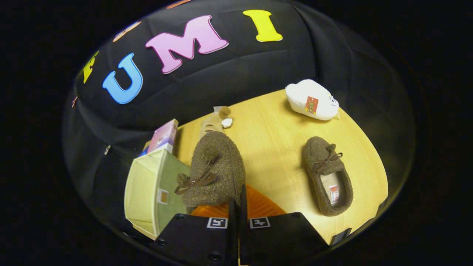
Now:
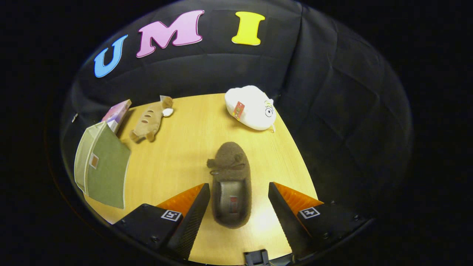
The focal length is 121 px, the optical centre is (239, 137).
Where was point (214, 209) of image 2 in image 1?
[326, 202]
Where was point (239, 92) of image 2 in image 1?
[298, 88]
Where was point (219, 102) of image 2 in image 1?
[275, 101]
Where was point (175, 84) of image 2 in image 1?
[219, 94]
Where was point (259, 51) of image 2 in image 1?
[284, 45]
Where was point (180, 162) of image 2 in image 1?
[267, 167]
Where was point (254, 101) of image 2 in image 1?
[318, 93]
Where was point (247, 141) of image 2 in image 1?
[320, 133]
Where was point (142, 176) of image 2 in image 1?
hidden
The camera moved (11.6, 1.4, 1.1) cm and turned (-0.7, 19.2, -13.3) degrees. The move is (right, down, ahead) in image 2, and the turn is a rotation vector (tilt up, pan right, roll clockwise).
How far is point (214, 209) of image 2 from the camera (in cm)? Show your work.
Same point in image 1: (326, 202)
Lens distortion: too large to triangulate
Depth by eye ≈ 18.5 cm
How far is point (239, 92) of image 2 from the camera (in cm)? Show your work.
Same point in image 1: (298, 88)
Lens distortion: too large to triangulate
Depth by eye ≈ 36.2 cm
